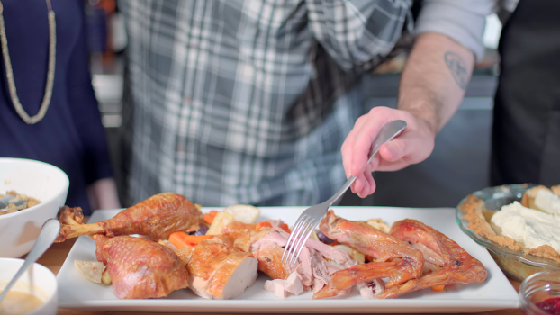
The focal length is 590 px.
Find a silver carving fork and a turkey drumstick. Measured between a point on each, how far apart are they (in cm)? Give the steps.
Silver carving fork: pixel (323, 207), depth ≈ 66.8 cm
Turkey drumstick: pixel (136, 220), depth ≈ 68.4 cm
Gap across the image ≈ 21.5 cm
Depth gap = 68.4 − 66.8 = 1.6 cm
Straight-line distance = √(gap across the image² + depth gap²) = √(21.5² + 1.6²) = 21.6 cm
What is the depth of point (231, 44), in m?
0.947
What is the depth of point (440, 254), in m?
0.637
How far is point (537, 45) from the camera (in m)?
0.919
